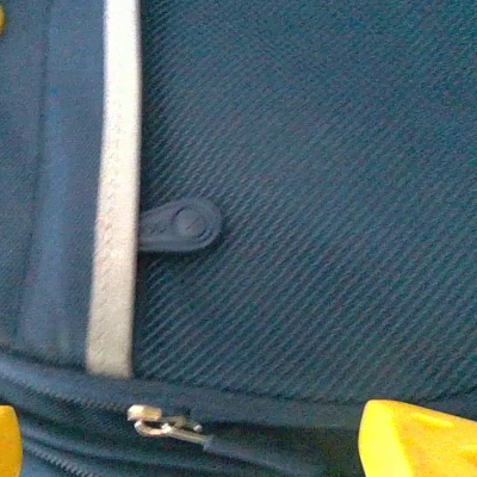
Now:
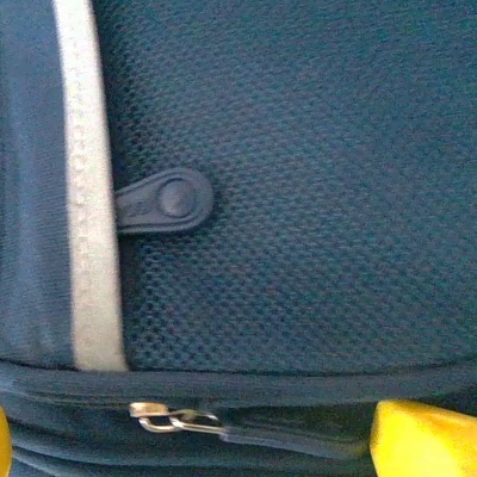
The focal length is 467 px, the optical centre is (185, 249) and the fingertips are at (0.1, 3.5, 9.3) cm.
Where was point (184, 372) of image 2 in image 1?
[180, 384]
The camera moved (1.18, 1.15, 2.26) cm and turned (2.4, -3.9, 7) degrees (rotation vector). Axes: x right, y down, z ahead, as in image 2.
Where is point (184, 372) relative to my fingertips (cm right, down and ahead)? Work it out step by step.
In image 1: (180, 384)
Lens distortion: small
Without the rotation = (180, 384) rotated by (-2.4, 3.9, -7) degrees = (230, 403)
Shift in x = 230 - 184 = 46 px
Pixels from centre = 230 - 185 = 45 px
Depth = (focal length * move right - pixels from centre * move ahead) / shift = (467 * 1.18 - 45 * 2.26) / 46 = (551.06 - 101.7) / 46 = 449.36 / 46 = 9.8 cm
Right of the camera = (x - centre x) * depth / focal length = (184 - 185) * 9.8 / 467 = 0.0 cm
Down from the camera = (y - centre y) * depth / focal length = (372 - 249) * 9.8 / 467 = 2.6 cm
From the fingertips = (right, down, depth) - fingertips = (0.0, 2.6, 9.8) - (0.1, 3.5, 9.3) = (-0.1, -0.9, 0.5) cm
Would the fingertips close on that exact spot? maybe
